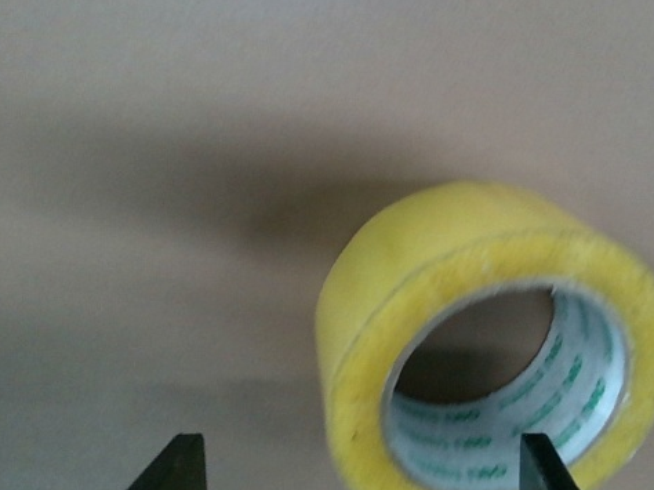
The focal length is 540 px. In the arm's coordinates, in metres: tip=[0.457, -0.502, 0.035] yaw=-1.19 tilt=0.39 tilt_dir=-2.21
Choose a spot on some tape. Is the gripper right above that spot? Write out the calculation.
Tape: at (435, 465)
Spot straight below the gripper: (364, 446)
Gap right in the image ≈ 0.022 m
Gap up in the image ≈ -0.014 m
Image right, in the arm's axes = (cos(yaw), sin(yaw)) = (cos(-1.19), sin(-1.19)) = (0.372, -0.928)
Image up, in the arm's axes = (-sin(yaw), cos(yaw)) = (0.928, 0.372)
Move = gap right × image right + gap up × image up = 0.022 × (0.372, -0.928) + (-0.014) × (0.928, 0.372) = (-0.005, -0.026) m
Goal = tip + move = (0.457, -0.502) + (-0.005, -0.026) = (0.452, -0.528) m
Length of the move = √((-0.005)² + (-0.026)²) = 0.026 m
Lined up (within 0.02 m)? 0.026 ≥ 0.02, so no
